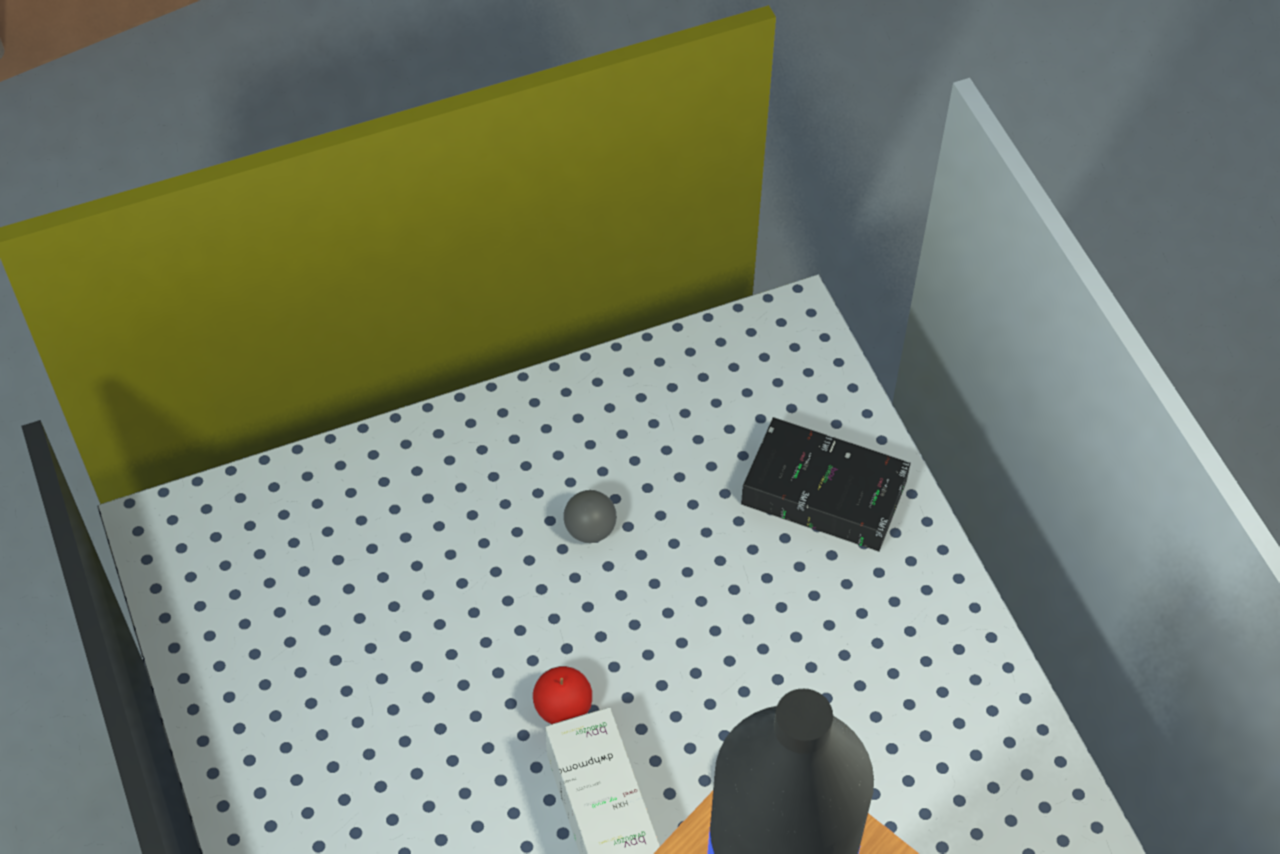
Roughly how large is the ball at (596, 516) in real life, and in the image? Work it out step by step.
Physical size ≈ 5.6 cm
Edges: (563, 516), (616, 516)
Size in the image = 616 - 563 = 53 px
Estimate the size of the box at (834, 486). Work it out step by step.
Physical size ≈ 16.0 cm
Edges: (754, 459), (896, 507)
Size in the image = √((896 - 754)² + (507 - 459)²) = 150 px
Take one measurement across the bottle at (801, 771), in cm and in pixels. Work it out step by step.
Physical size ≈ 8.6 cm
Edges: (715, 771), (872, 771)
Size in the image = 872 - 715 = 157 px
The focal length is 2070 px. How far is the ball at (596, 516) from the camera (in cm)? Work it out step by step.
Depth = focal length × physical size / size in the image = 2070 × 5.6 / 53 = 218.7 cm
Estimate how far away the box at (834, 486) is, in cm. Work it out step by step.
Depth = focal length × physical size / size in the image = 2070 × 16.0 / 150 = 220.8 cm
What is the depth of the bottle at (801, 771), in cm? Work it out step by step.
Depth = focal length × physical size / size in the image = 2070 × 8.6 / 157 = 113.4 cm
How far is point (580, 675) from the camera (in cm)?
206.8
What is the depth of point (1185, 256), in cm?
320.3
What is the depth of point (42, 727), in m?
2.75
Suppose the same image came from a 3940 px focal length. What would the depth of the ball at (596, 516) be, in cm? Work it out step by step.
Depth = focal length × physical size / size in the image = 3940 × 5.6 / 53 = 416.3 cm
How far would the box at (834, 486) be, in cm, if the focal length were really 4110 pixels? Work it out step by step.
Depth = focal length × physical size / size in the image = 4110 × 16.0 / 150 = 438.4 cm
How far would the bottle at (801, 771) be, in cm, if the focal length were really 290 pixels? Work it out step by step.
Depth = focal length × physical size / size in the image = 290 × 8.6 / 157 = 15.9 cm
